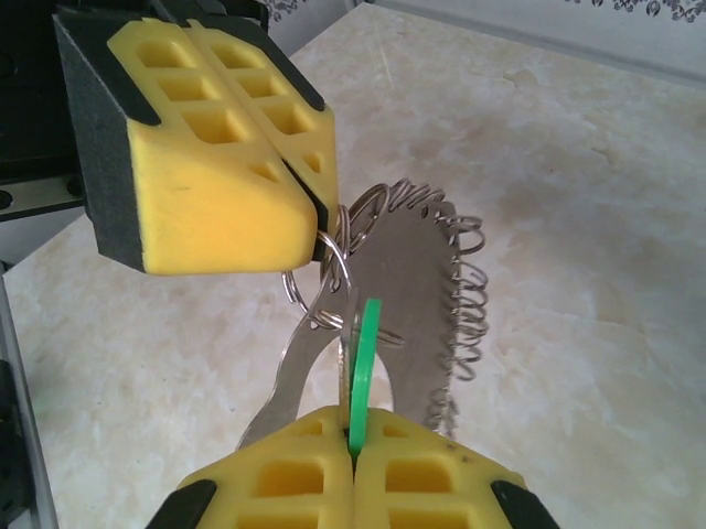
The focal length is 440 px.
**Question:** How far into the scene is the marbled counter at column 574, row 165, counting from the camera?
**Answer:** Approx. 41.2 centimeters.

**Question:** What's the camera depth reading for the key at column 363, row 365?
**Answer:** Approx. 7.0 centimeters.

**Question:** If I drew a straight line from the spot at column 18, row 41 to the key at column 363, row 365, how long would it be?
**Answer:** Approx. 10.8 centimeters.

